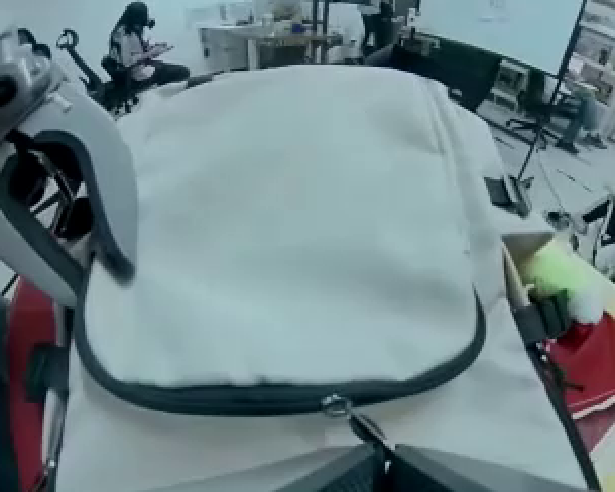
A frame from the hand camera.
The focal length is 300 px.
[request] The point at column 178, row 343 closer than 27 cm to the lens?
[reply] yes
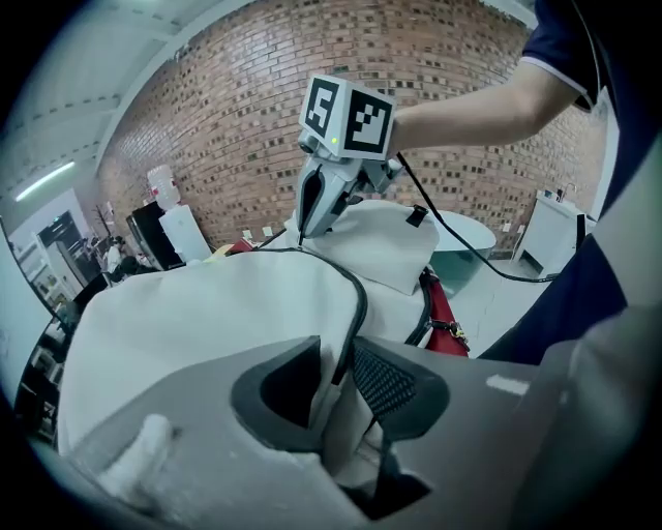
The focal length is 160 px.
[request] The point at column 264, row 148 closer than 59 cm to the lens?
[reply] no
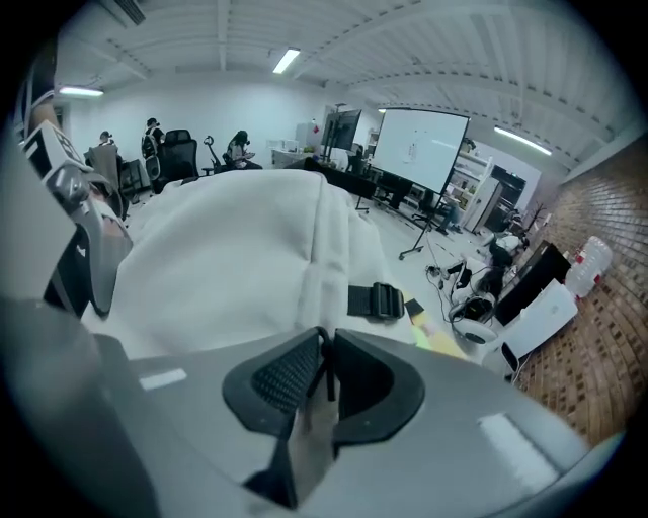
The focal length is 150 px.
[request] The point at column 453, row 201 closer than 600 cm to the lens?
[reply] yes
